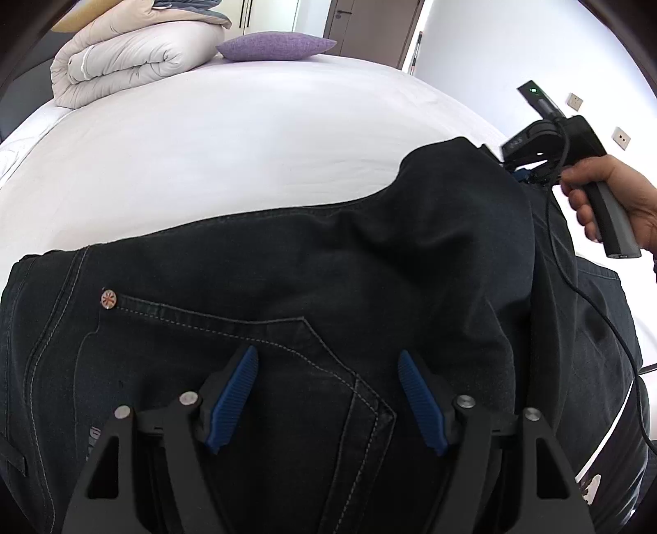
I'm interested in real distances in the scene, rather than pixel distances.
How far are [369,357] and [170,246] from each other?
0.416 feet

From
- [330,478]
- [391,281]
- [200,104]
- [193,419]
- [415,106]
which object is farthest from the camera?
[415,106]

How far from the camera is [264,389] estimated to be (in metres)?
0.108

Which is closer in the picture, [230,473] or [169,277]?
[230,473]

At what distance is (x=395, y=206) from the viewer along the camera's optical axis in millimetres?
149

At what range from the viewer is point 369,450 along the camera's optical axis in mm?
96

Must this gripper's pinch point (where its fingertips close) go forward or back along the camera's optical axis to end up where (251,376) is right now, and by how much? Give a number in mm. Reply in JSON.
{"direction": "back", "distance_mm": 32}

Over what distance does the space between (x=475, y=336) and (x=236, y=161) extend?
0.781 feet

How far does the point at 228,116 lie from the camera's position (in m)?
0.271

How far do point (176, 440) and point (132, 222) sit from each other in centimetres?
18.2

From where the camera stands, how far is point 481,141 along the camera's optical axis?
382mm

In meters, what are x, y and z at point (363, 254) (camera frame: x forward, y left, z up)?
(0.147, -0.019, 0.018)

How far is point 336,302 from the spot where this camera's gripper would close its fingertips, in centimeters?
2.6

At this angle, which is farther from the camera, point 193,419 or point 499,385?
point 499,385

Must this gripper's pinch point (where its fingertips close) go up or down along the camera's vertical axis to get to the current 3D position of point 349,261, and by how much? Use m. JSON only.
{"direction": "up", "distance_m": 0.048}

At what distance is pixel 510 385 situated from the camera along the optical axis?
0.091 m

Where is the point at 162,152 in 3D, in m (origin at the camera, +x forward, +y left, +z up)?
(0.209, 0.190, 0.148)

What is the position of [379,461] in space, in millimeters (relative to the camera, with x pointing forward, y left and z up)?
(93, -22, -80)

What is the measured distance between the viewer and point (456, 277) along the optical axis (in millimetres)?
120

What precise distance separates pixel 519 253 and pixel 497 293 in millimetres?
36

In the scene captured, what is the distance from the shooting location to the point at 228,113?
27.6 centimetres

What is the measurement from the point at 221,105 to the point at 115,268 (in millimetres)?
330

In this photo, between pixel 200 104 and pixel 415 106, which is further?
pixel 415 106

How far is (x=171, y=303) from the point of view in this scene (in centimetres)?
11.6

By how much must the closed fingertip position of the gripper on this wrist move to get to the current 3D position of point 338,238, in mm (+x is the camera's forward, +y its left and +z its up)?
(18, -5, 62)

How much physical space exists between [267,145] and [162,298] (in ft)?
0.637

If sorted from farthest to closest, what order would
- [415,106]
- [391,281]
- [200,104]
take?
[415,106] > [200,104] > [391,281]
